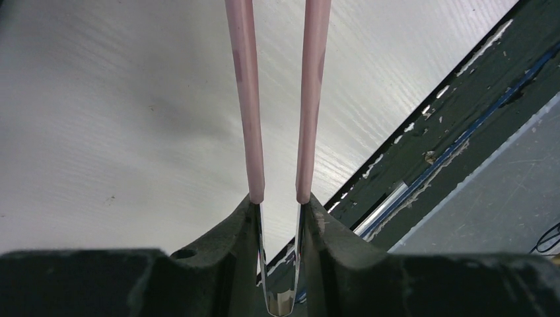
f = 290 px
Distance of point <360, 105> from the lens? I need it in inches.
7.6in
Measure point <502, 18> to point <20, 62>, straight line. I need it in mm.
274mm
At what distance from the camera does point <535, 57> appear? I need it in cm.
22.0cm
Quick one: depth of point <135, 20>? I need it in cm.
12.5cm
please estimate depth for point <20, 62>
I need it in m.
0.120m
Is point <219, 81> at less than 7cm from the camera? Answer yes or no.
No
